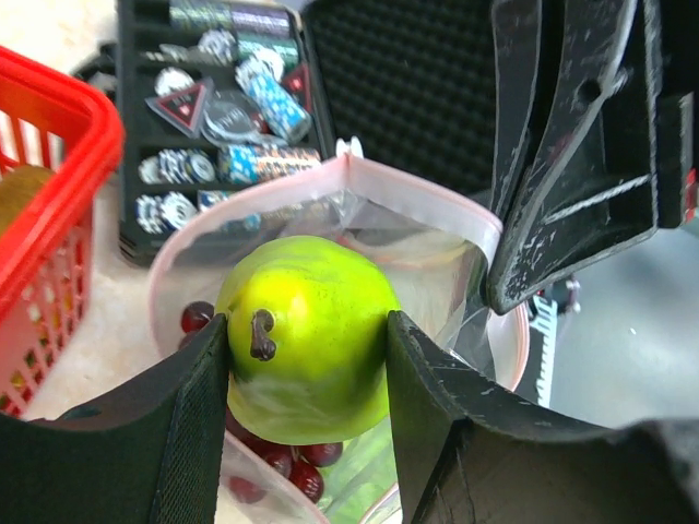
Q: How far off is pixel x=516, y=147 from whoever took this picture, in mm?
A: 183mm
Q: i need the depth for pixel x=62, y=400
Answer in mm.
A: 366mm
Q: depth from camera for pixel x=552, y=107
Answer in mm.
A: 176mm
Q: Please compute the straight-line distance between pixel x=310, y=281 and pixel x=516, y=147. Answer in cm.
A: 10.3cm
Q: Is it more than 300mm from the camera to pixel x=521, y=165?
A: No
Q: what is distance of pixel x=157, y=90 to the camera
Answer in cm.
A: 47.4cm
